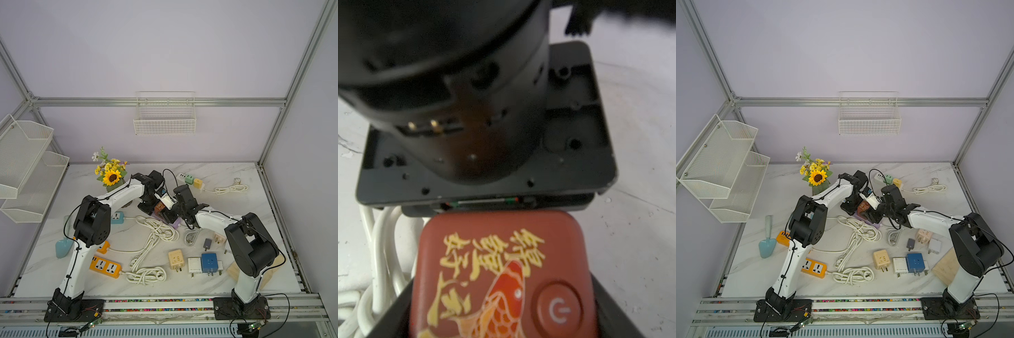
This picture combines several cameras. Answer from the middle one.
**Question:** I'd like the distance from the camera to the red cube at column 496, row 286. Give it in centimetres.
**Answer:** ~7.1 centimetres

**Question:** Tell me the distance between the red cube at column 496, row 286 and point column 489, row 270. Give it in centimetres.
**Answer:** ~0.5 centimetres

**Question:** What is the Euclidean distance between point column 422, row 255 and point column 507, row 178 in centimetres?
**Answer:** ~3.7 centimetres

